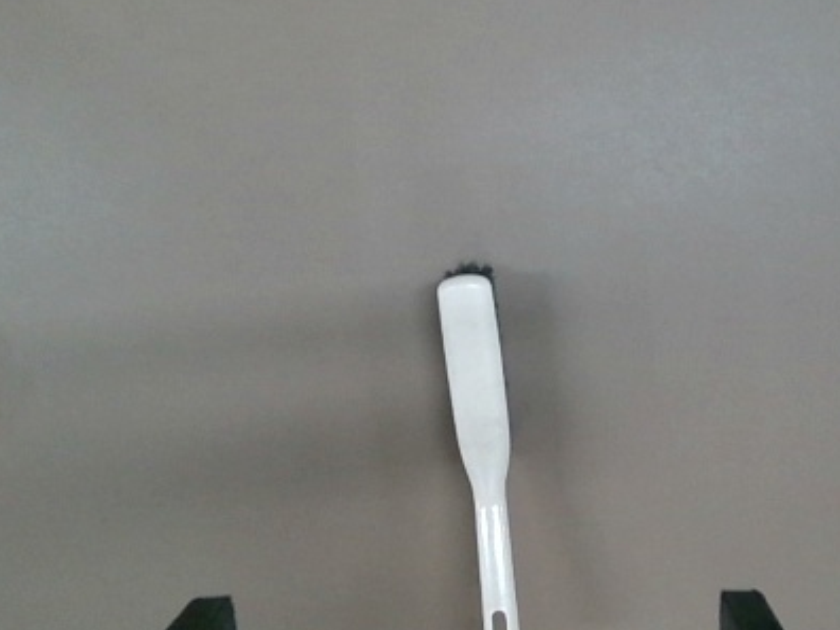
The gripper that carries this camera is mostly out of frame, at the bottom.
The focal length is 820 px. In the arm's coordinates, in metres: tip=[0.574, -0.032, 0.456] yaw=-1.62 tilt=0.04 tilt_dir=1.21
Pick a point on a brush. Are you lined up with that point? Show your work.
Brush: pixel (480, 412)
Spot straight below the gripper: (536, 323)
Gap right in the image ≈ -0.040 m
Gap up in the image ≈ -0.059 m
Image right, in the arm's axes = (cos(yaw), sin(yaw)) = (cos(-1.62), sin(-1.62)) = (-0.049, -0.999)
Image up, in the arm's axes = (-sin(yaw), cos(yaw)) = (0.999, -0.049)
Move = gap right × image right + gap up × image up = -0.040 × (-0.049, -0.999) + (-0.059) × (0.999, -0.049) = (-0.057, 0.043) m
New position = tip + move = (0.574, -0.032) + (-0.057, 0.043) = (0.517, 0.011) m
Length of the move = √((-0.057)² + 0.043²) = 0.071 m
Lined up (within 0.02 m)? 0.071 ≥ 0.02, so no
